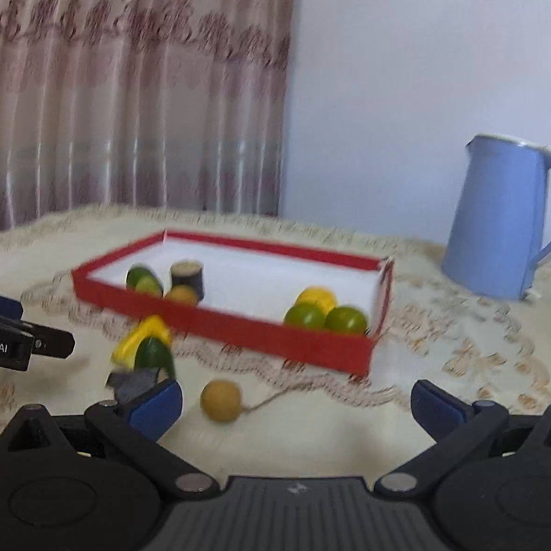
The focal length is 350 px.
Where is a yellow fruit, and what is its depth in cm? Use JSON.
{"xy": [222, 396], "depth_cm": 20.2}
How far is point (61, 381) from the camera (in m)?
0.215
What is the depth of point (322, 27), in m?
1.101
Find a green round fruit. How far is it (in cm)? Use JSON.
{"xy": [347, 320], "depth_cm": 28.5}
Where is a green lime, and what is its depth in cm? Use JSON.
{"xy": [136, 271], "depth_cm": 33.0}
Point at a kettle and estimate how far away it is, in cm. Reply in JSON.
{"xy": [495, 252], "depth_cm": 43.1}
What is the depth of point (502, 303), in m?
0.427
